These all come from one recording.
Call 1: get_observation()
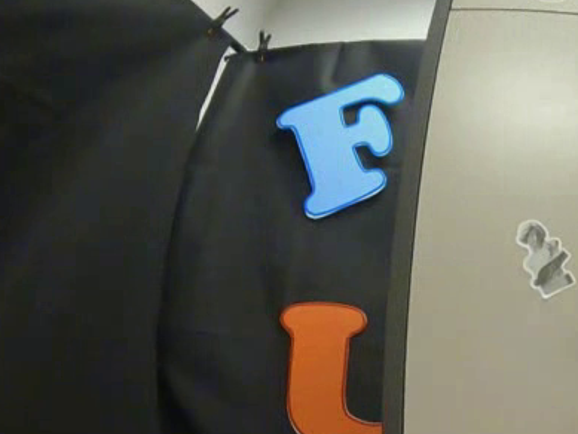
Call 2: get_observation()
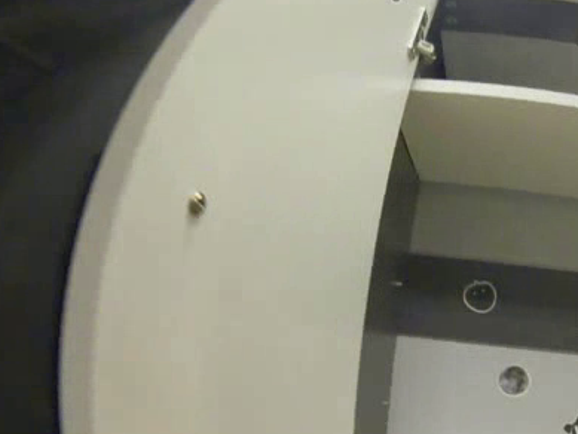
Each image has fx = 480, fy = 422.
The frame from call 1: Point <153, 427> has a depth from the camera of 68.8 cm.
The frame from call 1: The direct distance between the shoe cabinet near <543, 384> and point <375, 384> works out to 42.8 cm.
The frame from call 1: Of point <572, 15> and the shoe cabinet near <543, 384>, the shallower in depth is the shoe cabinet near <543, 384>.
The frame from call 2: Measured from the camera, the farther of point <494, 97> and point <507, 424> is point <507, 424>.
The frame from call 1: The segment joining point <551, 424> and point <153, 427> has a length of 64.0 cm.
